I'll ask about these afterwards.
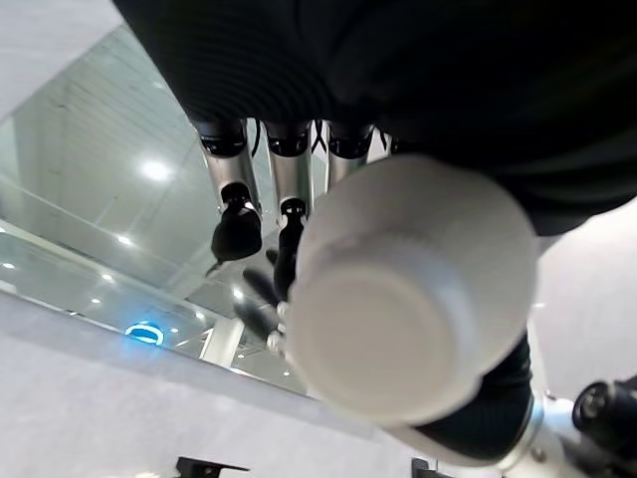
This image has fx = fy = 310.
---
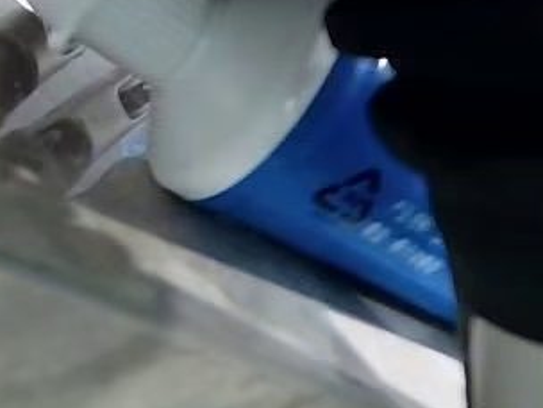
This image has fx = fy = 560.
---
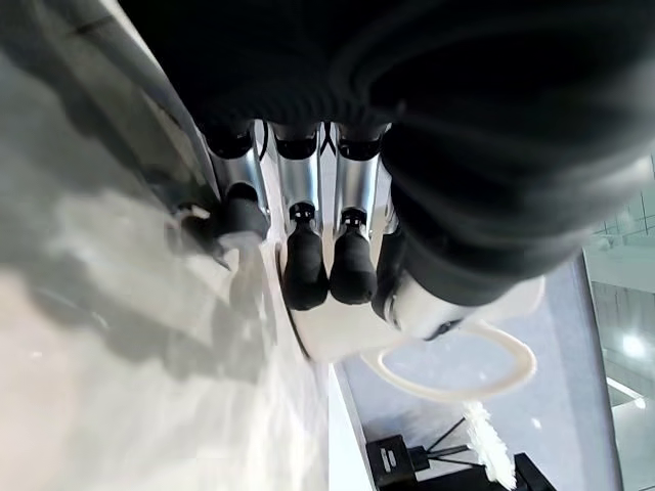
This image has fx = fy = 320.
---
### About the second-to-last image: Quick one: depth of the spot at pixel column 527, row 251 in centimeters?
roughly 8.2 centimetres

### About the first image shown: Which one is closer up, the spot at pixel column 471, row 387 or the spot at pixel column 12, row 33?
the spot at pixel column 471, row 387

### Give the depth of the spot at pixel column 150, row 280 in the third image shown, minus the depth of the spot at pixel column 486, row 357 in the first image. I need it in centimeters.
2.2 centimetres

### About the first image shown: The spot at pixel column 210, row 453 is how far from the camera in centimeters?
roughly 46.8 centimetres

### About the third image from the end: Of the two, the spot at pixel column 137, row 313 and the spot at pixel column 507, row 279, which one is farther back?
the spot at pixel column 137, row 313

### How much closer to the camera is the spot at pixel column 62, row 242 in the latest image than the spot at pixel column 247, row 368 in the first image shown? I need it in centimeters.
48.5 centimetres

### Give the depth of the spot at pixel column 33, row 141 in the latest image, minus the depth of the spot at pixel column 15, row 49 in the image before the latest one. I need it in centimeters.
-10.2 centimetres

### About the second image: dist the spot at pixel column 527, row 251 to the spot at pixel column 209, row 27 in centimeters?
roughly 6.9 centimetres

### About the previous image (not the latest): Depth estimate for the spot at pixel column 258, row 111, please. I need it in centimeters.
roughly 11.6 centimetres

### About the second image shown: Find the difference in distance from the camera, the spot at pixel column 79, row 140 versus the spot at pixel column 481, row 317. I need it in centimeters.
roughly 4.0 centimetres

